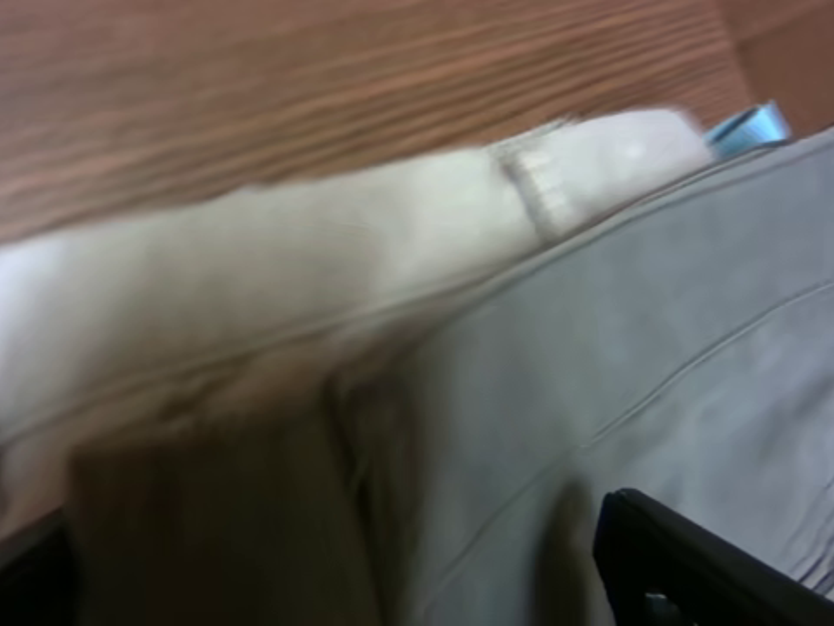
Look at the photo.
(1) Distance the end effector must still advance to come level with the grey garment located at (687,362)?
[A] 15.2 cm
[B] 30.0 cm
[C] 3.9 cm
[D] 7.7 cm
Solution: C
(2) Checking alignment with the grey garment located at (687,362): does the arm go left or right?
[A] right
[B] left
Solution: A
